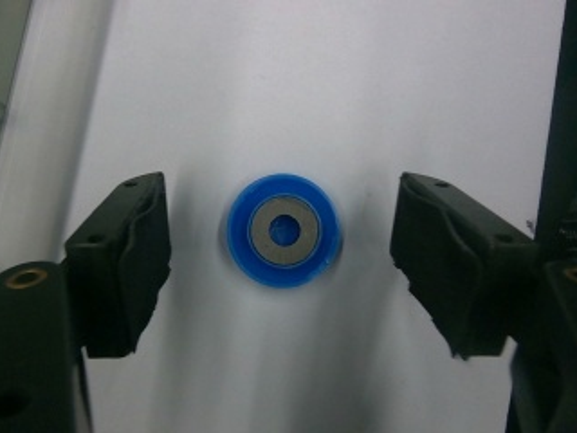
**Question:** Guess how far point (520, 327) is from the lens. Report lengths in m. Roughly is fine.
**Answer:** 0.06 m.

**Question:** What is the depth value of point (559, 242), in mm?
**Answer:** 194 mm.

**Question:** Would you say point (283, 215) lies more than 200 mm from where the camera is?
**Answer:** No.

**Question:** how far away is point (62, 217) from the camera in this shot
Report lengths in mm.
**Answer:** 101 mm.

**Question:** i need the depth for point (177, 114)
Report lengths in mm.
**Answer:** 107 mm.

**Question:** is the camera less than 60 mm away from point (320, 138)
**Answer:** No.

